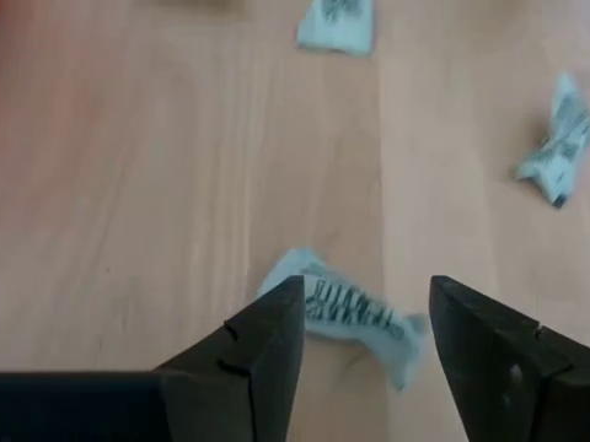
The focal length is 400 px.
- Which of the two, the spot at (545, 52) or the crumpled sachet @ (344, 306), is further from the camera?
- the spot at (545, 52)
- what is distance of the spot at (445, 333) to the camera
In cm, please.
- roughly 9.2 centimetres
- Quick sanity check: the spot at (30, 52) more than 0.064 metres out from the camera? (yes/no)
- yes
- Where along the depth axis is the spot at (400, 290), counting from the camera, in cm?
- roughly 14.0 centimetres
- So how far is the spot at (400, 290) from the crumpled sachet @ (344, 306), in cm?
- roughly 2.9 centimetres
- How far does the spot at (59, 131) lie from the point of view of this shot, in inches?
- roughly 5.7 inches
